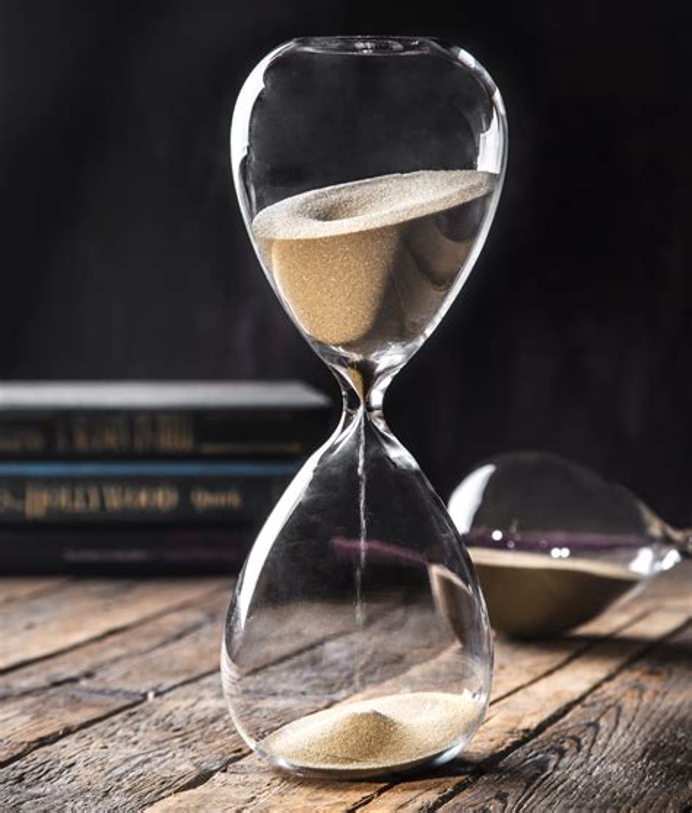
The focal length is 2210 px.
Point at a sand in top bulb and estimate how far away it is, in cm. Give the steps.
Pixel: (373, 251)
Endpoints: (279, 289), (486, 205)
Size in pixels = sqrt((486 - 279)^2 + (289 - 205)^2) = 223 px
Real size: about 6.5 cm
Distance from the camera = focal length * real size / size in pixels = 2210 * 6.5 / 223 = 64.4 cm
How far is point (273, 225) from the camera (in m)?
0.651
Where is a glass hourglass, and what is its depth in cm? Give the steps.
Pixel: (362, 504)
Endpoints: (351, 772), (368, 37)
Size in pixels = sqrt((368 - 351)^2 + (772 - 37)^2) = 735 px
Real size: about 22.2 cm
Distance from the camera = focal length * real size / size in pixels = 2210 * 22.2 / 735 = 66.8 cm
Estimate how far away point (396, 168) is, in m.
0.652
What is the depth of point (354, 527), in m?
0.672
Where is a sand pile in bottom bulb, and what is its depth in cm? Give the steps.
Pixel: (375, 733)
Endpoints: (267, 750), (478, 715)
Size in pixels = sqrt((478 - 267)^2 + (750 - 715)^2) = 214 px
Real size: about 6.5 cm
Distance from the camera = focal length * real size / size in pixels = 2210 * 6.5 / 214 = 67.1 cm
